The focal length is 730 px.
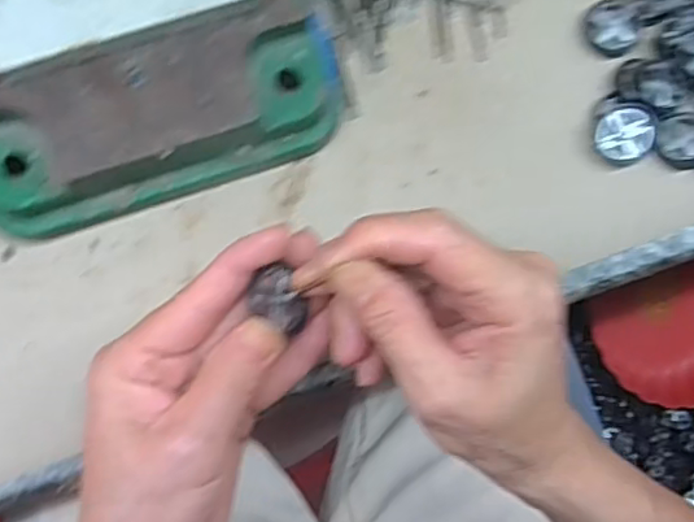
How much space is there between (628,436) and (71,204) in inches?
25.56

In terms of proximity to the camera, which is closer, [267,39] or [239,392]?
[239,392]

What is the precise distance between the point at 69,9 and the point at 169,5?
38 millimetres

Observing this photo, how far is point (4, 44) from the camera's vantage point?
28.6 cm

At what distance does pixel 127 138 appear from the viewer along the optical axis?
296mm

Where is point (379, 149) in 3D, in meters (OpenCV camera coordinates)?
(0.015, -0.050, 0.352)

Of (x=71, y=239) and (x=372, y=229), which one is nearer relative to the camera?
(x=372, y=229)

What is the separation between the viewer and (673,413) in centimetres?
79.5

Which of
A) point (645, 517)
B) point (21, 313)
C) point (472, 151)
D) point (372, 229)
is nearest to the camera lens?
point (372, 229)

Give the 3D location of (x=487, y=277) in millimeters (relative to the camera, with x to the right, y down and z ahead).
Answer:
(44, 6, 230)

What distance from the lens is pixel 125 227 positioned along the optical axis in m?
0.334

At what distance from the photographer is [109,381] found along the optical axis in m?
0.251

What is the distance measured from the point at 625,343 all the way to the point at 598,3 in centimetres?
49.8

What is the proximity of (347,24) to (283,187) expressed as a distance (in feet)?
0.277

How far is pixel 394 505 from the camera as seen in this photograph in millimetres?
504

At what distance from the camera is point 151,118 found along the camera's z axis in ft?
0.983

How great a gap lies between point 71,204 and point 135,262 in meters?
0.038

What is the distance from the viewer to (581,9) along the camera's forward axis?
1.236 ft

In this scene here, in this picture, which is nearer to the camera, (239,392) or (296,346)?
(239,392)

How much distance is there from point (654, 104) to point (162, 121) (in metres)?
0.231

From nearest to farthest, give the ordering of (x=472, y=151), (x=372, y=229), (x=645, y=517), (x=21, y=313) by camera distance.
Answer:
(x=372, y=229) → (x=645, y=517) → (x=21, y=313) → (x=472, y=151)

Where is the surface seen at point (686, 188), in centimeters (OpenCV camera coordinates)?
(16.7, -3.4, 36.6)

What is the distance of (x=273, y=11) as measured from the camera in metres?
0.315
